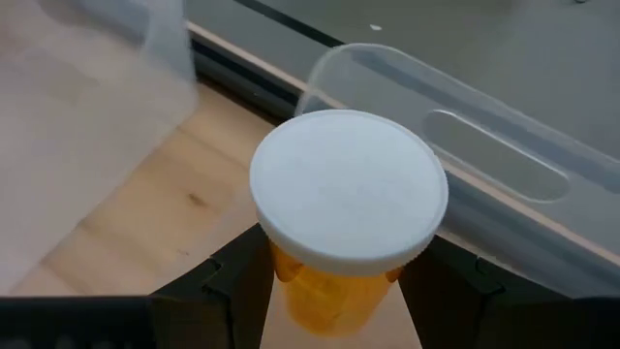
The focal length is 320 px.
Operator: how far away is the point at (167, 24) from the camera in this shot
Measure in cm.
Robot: 14.2 centimetres
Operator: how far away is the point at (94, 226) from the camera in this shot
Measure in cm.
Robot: 15.8 centimetres
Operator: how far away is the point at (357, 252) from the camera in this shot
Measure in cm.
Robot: 6.0 centimetres
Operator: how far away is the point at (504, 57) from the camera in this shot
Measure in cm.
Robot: 153.4 centimetres
